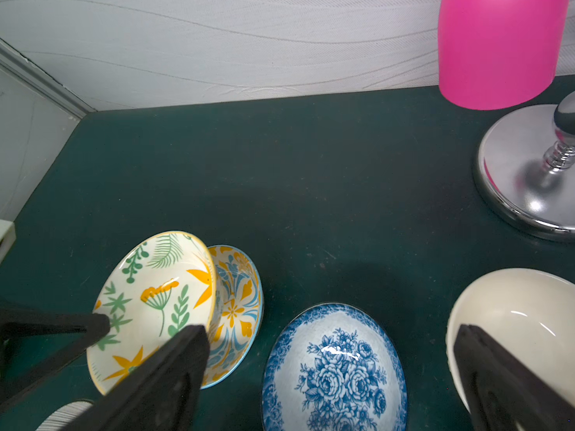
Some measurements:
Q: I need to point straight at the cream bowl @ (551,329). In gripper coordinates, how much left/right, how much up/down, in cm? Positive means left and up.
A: -18, -9
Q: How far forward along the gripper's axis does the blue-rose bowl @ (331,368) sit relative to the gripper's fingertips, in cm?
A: 8
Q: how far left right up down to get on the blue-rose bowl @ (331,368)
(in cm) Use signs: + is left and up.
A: -1, -14
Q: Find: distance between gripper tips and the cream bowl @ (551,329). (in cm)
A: 22
